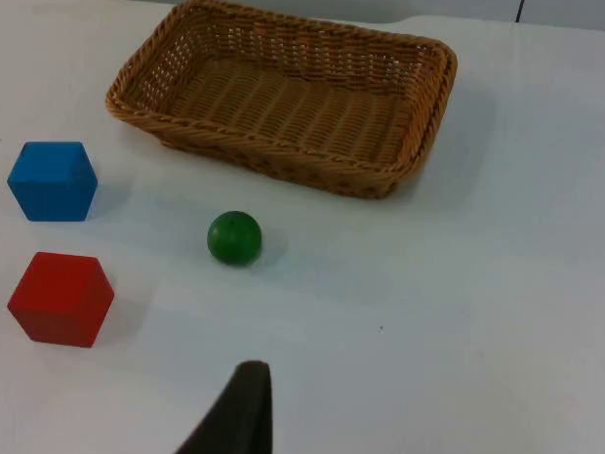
At what distance from the camera does the surface at column 13, row 134 appear (centimeters)? Round it. Use a full sentence. Answer: The surface at column 13, row 134 is at a depth of 61 cm.
Quick one: how much further out is the surface at column 68, row 110 than the surface at column 533, row 288 (centimeters)? Round it. Use a full sentence. Answer: With the surface at column 533, row 288 set to zero depth, the surface at column 68, row 110 sits at 17 cm.
Which is farther from the spot the photo was taken from, the surface at column 95, row 353 or the surface at column 84, row 64? Use a full sentence. Answer: Between the surface at column 95, row 353 and the surface at column 84, row 64, the one lying at greater depth is the surface at column 84, row 64.
Tell me the distance from the viewpoint to the surface at column 599, row 399. I need it in centimeters. Round it. Use a full sentence. Answer: In this image, the depth of the surface at column 599, row 399 is roughly 40 cm.
Tell me how far into the scene the surface at column 234, row 251 sits, measured from the camera. I need it in centimeters. Round it. Use a full sentence. Answer: The picture puts the surface at column 234, row 251 at a depth of 47 cm.
Report the point-to-point distance between the surface at column 95, row 353 and the surface at column 234, row 251. I need it in centimeters. Round it. Use a full sentence. Answer: The straight-line distance between the surface at column 95, row 353 and the surface at column 234, row 251 is 13 cm.
